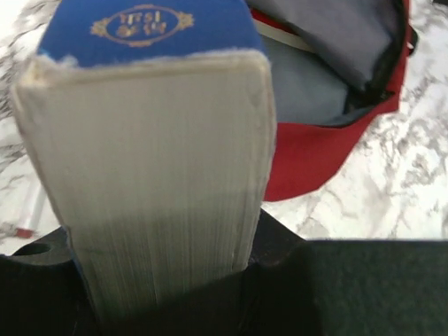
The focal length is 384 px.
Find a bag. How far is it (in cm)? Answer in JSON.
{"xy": [317, 159], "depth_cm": 38.1}
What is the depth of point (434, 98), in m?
0.570
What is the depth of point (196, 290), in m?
0.067
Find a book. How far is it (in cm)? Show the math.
Pixel: (158, 87)
Edges: (28, 151), (263, 54)
Size in pixels = sqrt((263 - 28)^2 + (151 - 54)^2) = 254 px
True size: about 3.3 cm
Distance from the camera = focal length * true size / size in pixels = 384 * 3.3 / 254 = 5.0 cm
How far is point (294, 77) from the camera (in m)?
0.429
